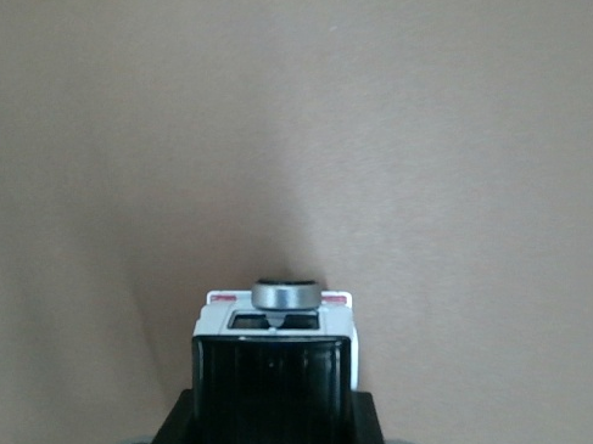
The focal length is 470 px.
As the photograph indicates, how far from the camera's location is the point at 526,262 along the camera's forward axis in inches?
7.29

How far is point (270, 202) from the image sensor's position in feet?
0.596

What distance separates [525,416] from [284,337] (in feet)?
0.406

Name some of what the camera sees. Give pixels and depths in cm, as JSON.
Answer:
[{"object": "grey spare wheel", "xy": [286, 294], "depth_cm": 13.5}]

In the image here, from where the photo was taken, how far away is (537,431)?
184mm

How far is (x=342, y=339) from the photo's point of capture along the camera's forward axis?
0.125 metres

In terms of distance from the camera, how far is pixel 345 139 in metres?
0.183

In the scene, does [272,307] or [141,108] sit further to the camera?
[141,108]

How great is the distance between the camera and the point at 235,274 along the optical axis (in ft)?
0.593

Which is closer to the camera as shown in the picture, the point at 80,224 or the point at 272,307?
the point at 272,307

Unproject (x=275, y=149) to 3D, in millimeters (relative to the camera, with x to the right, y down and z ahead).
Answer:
(-8, -28, 182)

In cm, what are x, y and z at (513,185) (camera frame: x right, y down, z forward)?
(8.6, -1.4, 18.5)

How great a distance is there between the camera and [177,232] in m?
0.180

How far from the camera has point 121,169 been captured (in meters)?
0.180

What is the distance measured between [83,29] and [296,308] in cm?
13.2

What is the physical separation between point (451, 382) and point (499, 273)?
0.158 feet

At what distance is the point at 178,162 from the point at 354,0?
9.2cm
